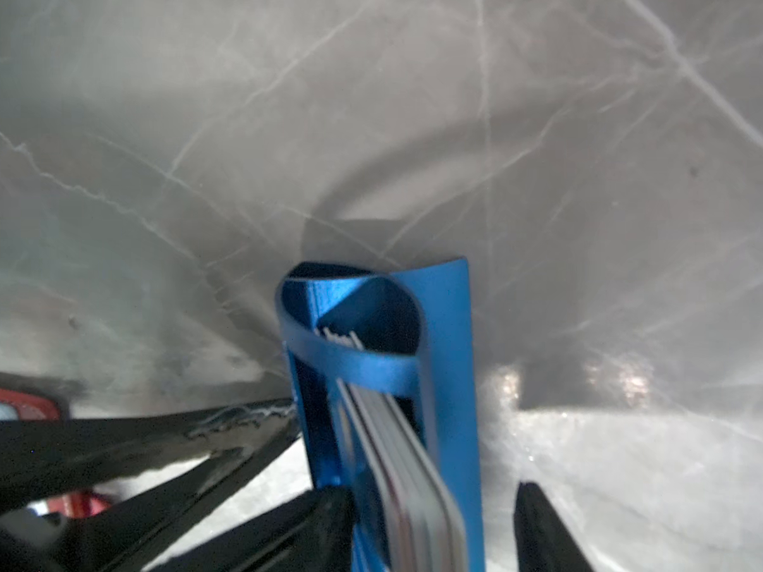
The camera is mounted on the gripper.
### Point the gripper at the blue tray located at (448, 342): going by the camera picture, up or down?
(A) up
(B) down
(A)

### How far sideways must you move the gripper to be aligned with the blue tray located at (448, 342)?
Right: 6 mm

### Work out how far the gripper fingertips are from the credit cards located at (415, 526).
(A) 102 mm
(B) 28 mm
(C) 15 mm
(D) 54 mm
(B)

